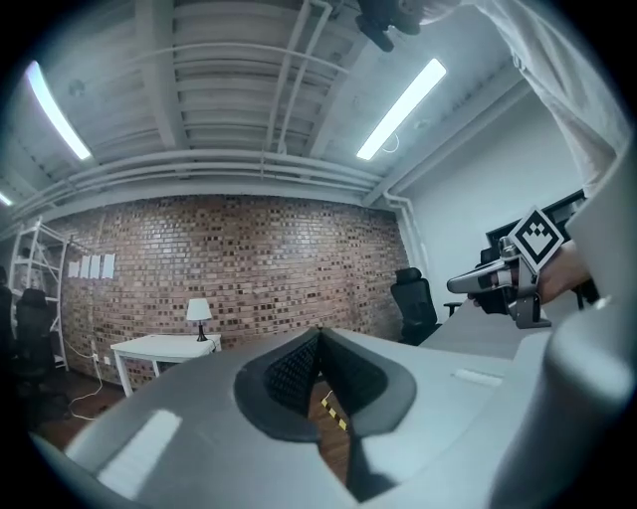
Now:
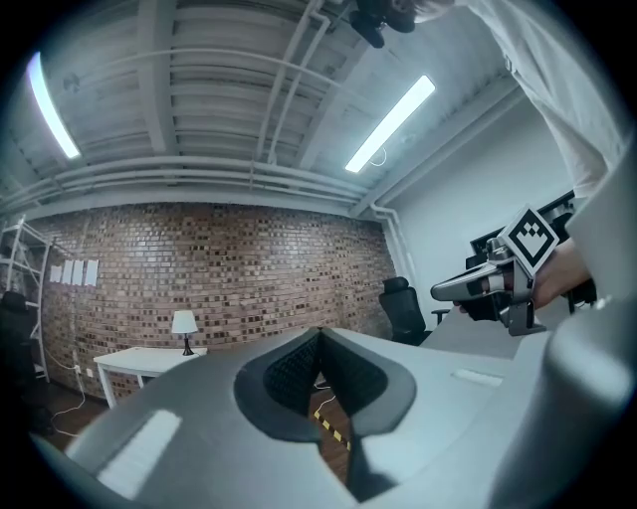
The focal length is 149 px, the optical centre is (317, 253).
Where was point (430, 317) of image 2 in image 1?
[442, 310]
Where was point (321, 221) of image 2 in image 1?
[333, 210]
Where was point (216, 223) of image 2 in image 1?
[229, 214]
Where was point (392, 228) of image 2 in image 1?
[406, 217]
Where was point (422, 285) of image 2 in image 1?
[435, 277]
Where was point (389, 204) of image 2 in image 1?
[403, 192]
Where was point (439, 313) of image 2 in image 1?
[451, 306]
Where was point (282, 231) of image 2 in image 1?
[294, 220]
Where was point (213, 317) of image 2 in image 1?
[227, 305]
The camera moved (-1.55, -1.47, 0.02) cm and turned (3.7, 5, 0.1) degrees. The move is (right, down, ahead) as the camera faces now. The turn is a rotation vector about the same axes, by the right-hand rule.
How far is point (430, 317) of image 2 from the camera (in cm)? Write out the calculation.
In image 1: (442, 310)
Lens distortion: too large to triangulate
Estimated depth ≈ 203.1 cm
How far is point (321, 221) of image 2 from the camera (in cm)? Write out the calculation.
In image 1: (333, 210)
Lens distortion: small
With the camera's turn undone = (333, 210) rotated by (-3.7, -5, -0.1) degrees = (320, 220)
Disparity in x = 320 − 321 = -1 px, too small to triangulate
Estimated depth ≈ 227.5 cm
